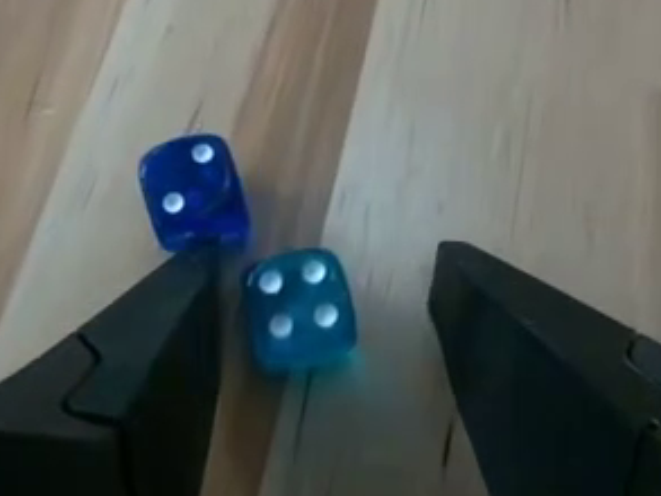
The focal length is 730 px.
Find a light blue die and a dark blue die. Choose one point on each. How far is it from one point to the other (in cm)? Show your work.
Light blue die: pixel (303, 312), depth ≈ 9.1 cm
Dark blue die: pixel (192, 192), depth ≈ 9.3 cm
Offset in the image plane ≈ 2.0 cm
Depth offset = 9.3 − 9.1 = 0.2 cm
Distance = √(offset in the image plane² + depth offset²) = √(2.0² + 0.2²) = 2.0 cm
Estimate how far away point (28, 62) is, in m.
0.113
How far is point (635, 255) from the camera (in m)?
0.098
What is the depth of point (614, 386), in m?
0.064
